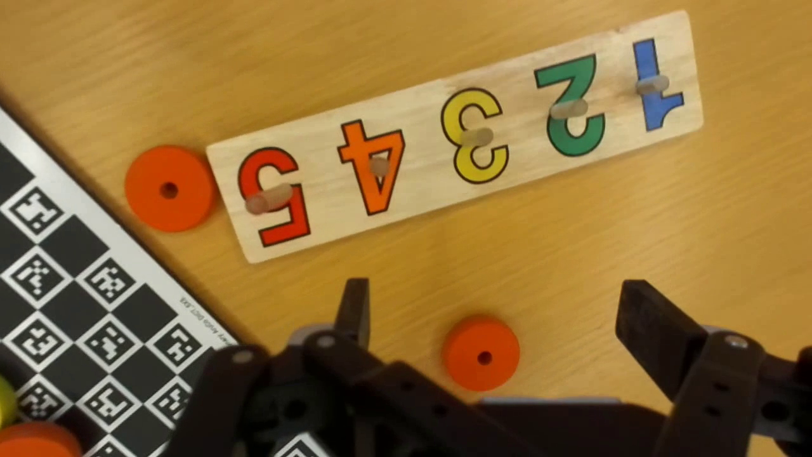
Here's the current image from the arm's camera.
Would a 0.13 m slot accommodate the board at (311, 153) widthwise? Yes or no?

Yes.

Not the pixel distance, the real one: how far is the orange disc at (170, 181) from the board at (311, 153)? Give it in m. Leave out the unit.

0.059

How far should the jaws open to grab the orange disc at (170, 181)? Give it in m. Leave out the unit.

0.036

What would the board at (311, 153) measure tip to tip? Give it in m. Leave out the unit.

0.213

